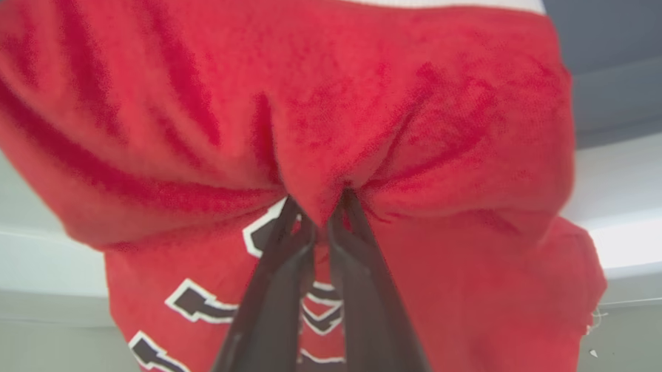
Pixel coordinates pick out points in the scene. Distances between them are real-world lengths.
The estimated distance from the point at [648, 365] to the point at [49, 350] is 61.8 cm.
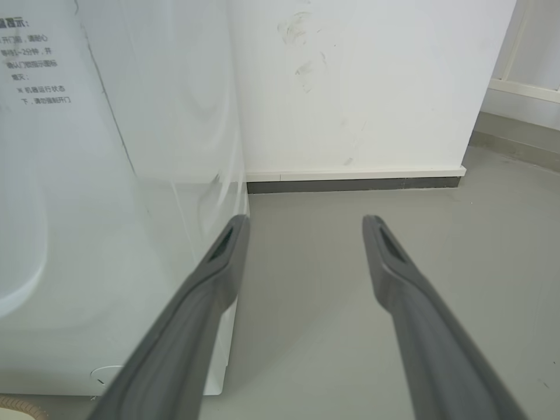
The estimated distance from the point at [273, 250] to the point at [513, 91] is 129.1 cm.
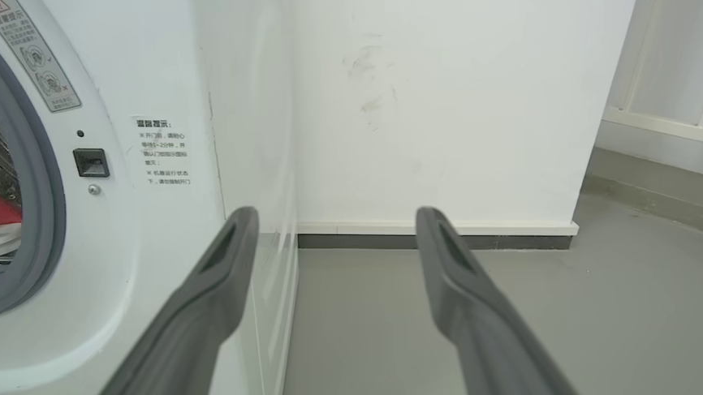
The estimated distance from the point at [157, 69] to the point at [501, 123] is 82.6 cm.
